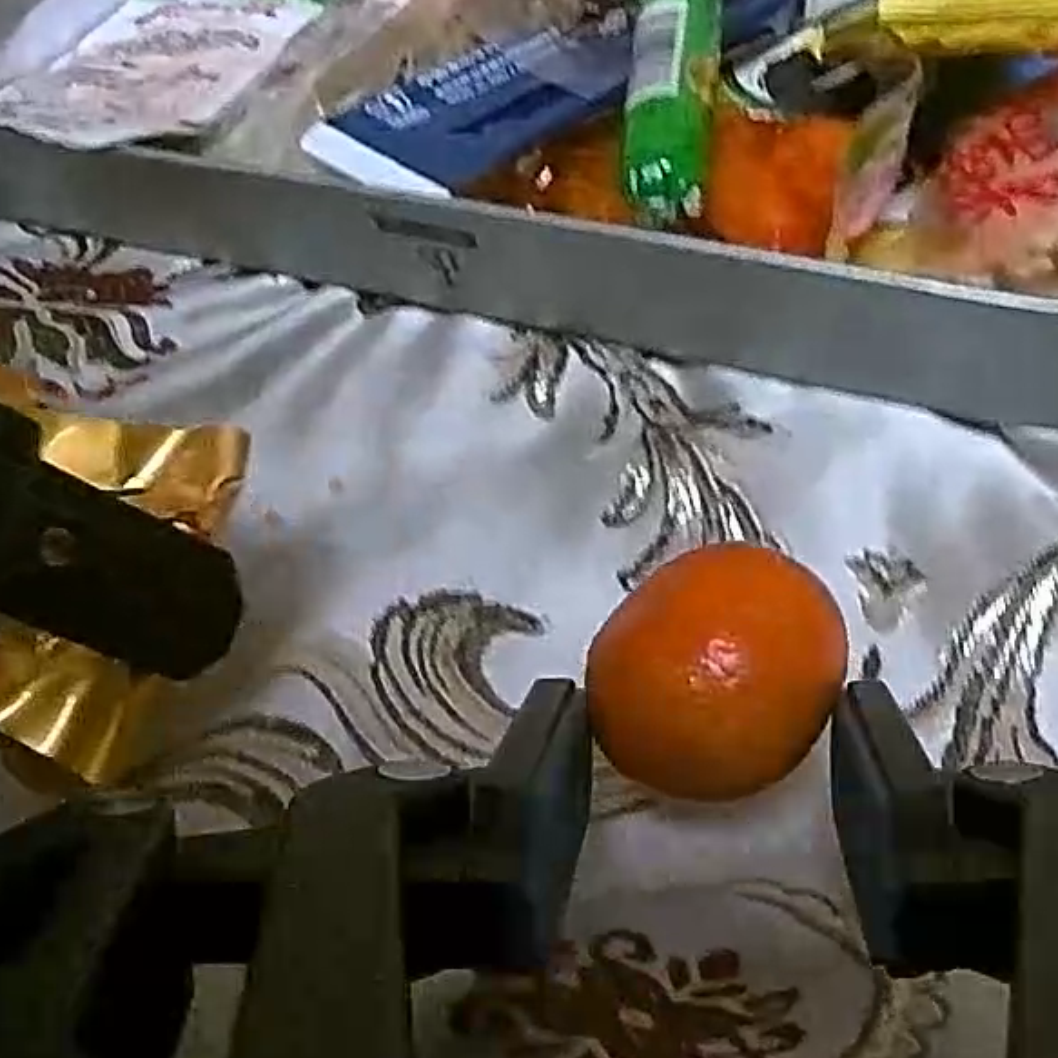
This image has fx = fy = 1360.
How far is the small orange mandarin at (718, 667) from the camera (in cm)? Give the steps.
Physical size: about 3.0 cm
Edges: (646, 788), (786, 555)
Apparent size = sqrt((786 - 646)^2 + (788 - 555)^2) = 272 px
Distance = focal length * physical size / apparent size = 1360 * 3.0 / 272 = 15.0 cm
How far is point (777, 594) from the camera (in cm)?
14.5
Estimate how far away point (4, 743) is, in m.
0.19
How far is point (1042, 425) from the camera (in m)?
0.24
